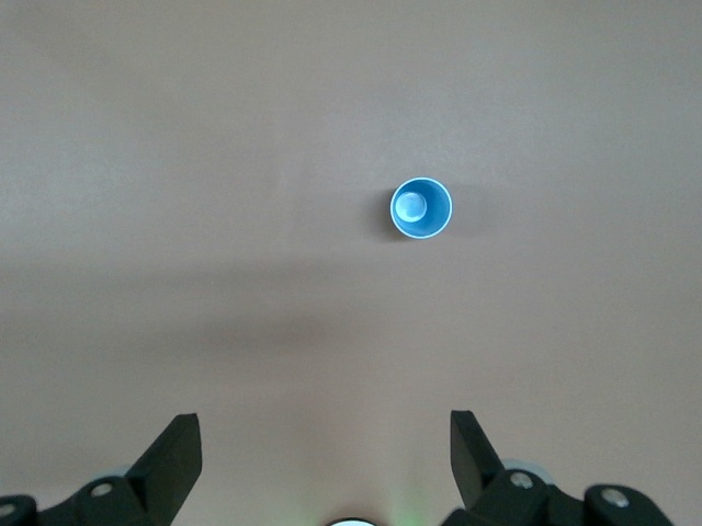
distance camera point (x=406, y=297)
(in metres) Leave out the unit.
0.674

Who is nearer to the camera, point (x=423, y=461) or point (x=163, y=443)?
point (x=163, y=443)

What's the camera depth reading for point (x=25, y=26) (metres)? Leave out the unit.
0.621

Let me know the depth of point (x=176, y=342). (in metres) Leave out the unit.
0.691

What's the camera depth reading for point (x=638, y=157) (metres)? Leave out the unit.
0.634

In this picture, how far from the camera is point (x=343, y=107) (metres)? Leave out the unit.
0.631

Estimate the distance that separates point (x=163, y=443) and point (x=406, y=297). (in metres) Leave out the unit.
0.565

